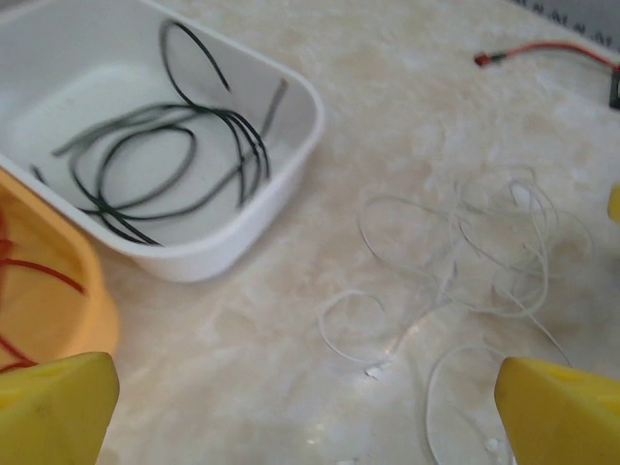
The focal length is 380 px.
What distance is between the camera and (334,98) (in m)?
0.342

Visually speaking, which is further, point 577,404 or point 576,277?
point 576,277

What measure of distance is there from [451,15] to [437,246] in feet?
0.994

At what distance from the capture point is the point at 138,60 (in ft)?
1.084

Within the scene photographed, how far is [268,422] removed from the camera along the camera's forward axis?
0.682 ft

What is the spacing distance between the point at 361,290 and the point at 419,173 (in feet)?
0.374

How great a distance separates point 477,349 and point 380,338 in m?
0.061

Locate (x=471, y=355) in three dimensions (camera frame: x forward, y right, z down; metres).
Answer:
(0.233, 0.103, 0.073)

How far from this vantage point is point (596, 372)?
23.1 centimetres

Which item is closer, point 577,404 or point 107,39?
point 577,404

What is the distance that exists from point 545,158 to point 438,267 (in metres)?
0.154

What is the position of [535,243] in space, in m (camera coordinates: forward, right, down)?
(0.277, 0.170, 0.006)

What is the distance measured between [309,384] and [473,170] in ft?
0.699

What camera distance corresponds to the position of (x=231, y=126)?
287mm

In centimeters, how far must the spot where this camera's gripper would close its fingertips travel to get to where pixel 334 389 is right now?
13.7

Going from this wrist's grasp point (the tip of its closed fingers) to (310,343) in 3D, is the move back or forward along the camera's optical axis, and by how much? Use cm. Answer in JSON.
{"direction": "forward", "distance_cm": 13.7}

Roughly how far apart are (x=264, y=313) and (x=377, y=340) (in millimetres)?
71

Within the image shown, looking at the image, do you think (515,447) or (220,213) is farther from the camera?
(220,213)

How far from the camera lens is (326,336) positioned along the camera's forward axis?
0.766 ft

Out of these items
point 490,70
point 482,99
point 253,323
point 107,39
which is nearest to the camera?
point 253,323

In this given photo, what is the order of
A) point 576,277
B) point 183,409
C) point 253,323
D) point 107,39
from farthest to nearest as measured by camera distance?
point 107,39 > point 576,277 > point 253,323 > point 183,409

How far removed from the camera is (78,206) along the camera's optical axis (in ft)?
0.864

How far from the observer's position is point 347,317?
241 mm

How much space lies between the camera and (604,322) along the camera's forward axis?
248 mm

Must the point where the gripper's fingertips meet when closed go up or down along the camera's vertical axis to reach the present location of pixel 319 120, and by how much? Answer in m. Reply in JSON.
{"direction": "up", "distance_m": 0.105}

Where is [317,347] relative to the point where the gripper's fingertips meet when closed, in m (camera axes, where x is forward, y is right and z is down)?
(0.136, 0.007, 0.033)

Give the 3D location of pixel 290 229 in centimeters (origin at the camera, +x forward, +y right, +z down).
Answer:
(27.0, -0.9, -0.5)
